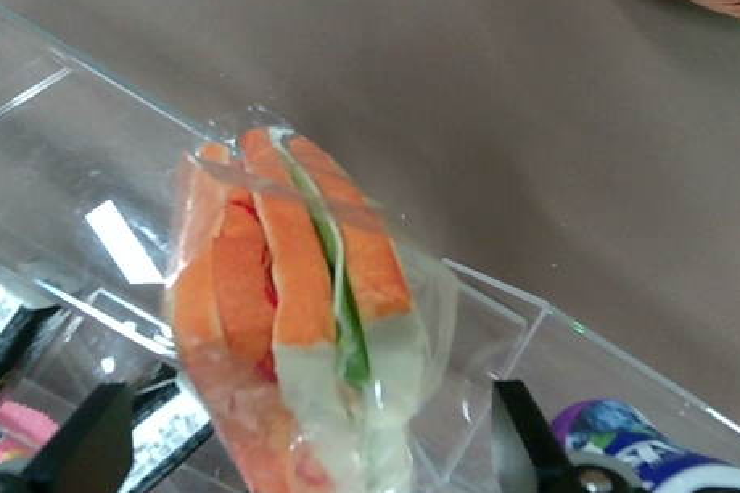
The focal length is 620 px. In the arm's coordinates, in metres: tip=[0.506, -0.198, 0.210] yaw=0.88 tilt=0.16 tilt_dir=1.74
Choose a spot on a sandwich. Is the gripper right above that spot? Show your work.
Sandwich: pixel (301, 334)
Where the gripper would land: (317, 387)
Error right in the picture ~ -0.004 m
Error up in the picture ~ 0.022 m
Picture right, in the arm's axes = (cos(yaw), sin(yaw)) = (cos(0.88), sin(0.88)) = (0.637, 0.771)
Picture up, in the arm's axes = (-sin(yaw), cos(yaw)) = (-0.771, 0.637)
Move = error right * picture right + error up * picture up = -0.004 * (0.637, 0.771) + 0.022 * (-0.771, 0.637) = (-0.020, 0.011) m
Target = tip + move = (0.506, -0.198) + (-0.020, 0.011) = (0.486, -0.187) m
Length of the move = sqrt((-0.020)**2 + 0.011**2) = 0.023 m
Lined up (within 0.02 m)? 0.023 >= 0.02, so no
